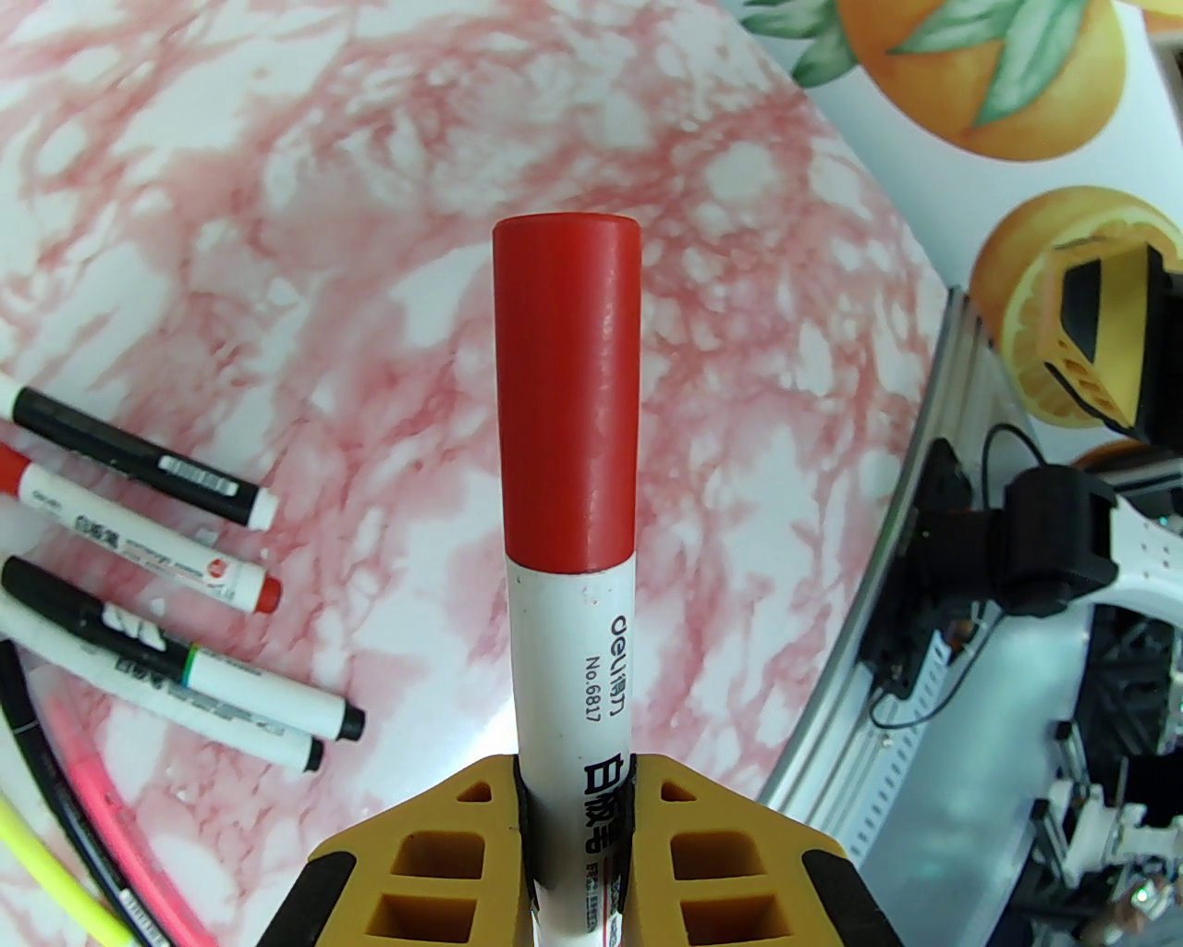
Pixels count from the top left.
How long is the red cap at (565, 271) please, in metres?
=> approx. 0.04 m
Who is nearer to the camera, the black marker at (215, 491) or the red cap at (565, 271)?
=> the red cap
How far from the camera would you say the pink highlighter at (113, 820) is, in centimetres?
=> approx. 14 cm
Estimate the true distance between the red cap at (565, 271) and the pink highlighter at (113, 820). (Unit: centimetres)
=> approx. 23 cm
